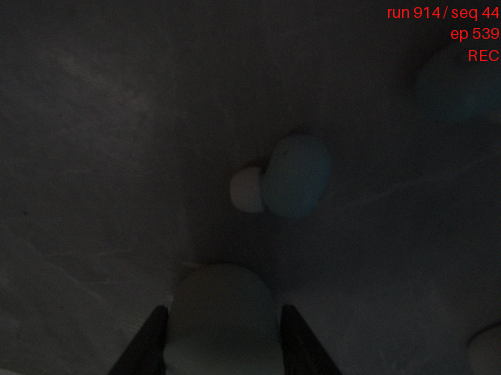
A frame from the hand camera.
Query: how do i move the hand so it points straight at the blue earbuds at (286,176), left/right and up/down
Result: Slide 1.6 centimeters right and 6.0 centimeters up.
